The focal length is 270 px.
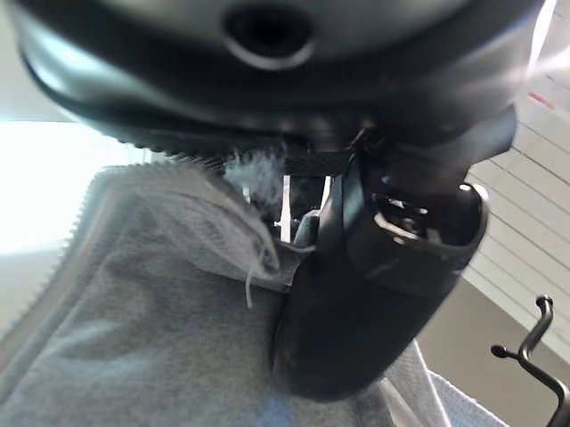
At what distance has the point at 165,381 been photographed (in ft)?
0.278

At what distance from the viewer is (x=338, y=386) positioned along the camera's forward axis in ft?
0.261

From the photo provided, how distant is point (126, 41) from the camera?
1.66 inches

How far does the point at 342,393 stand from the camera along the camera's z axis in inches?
3.20

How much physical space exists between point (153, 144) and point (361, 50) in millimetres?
48

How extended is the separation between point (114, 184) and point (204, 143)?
0.176ft

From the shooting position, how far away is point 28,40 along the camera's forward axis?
43 millimetres

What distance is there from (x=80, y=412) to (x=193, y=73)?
0.100 m

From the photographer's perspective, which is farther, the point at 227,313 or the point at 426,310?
the point at 227,313

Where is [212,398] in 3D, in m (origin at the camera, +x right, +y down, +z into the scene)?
(-0.027, 0.055, 0.085)

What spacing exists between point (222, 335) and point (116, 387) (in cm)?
3.5

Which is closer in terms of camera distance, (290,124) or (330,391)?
(290,124)

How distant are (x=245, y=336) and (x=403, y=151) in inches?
2.77

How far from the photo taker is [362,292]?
0.200 feet

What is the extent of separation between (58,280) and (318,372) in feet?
0.305

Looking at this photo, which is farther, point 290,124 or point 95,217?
point 95,217

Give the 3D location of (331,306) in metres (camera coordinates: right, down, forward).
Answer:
(0.008, 0.020, 0.067)

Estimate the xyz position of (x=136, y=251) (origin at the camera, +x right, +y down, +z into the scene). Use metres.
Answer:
(-0.055, 0.009, 0.093)

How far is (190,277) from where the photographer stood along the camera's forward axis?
90 millimetres

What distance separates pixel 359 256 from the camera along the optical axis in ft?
0.189

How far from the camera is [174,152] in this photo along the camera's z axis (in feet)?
0.219
